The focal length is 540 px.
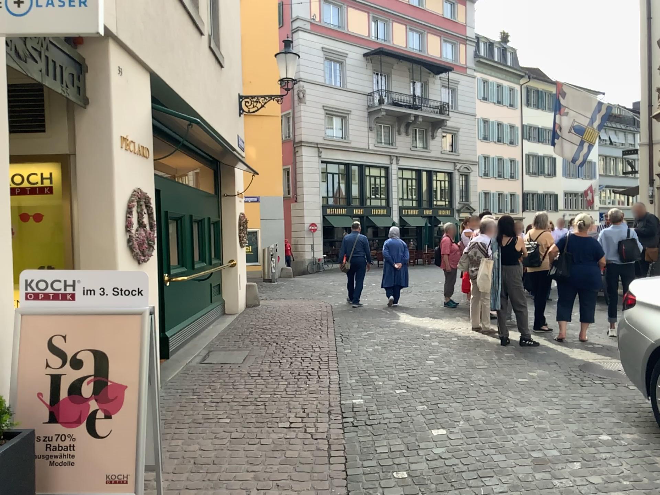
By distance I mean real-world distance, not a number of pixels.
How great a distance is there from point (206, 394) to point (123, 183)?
2.00 metres

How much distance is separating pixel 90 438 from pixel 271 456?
1360 mm

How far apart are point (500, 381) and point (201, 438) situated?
2703mm

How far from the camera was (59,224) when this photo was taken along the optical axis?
4.35 meters

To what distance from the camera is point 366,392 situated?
16.3ft

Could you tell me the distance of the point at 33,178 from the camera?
4.32 meters

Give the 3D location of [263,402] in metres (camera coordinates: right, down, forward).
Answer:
(-0.53, 1.34, 4.72)

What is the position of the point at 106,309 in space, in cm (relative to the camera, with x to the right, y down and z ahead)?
(-107, 30, 265)

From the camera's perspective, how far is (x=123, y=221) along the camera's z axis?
4.48 metres

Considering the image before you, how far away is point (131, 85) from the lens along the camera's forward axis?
181 inches

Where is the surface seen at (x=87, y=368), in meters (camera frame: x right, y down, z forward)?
(-1.15, 0.59, 2.64)

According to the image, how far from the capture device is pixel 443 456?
3.50m

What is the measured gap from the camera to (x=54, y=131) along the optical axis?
4.35 m

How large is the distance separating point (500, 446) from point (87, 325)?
265cm

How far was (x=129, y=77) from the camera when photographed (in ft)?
14.9

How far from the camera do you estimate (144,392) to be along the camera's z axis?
8.52ft

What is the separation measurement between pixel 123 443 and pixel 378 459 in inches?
66.4

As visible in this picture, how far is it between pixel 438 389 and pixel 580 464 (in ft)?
5.54
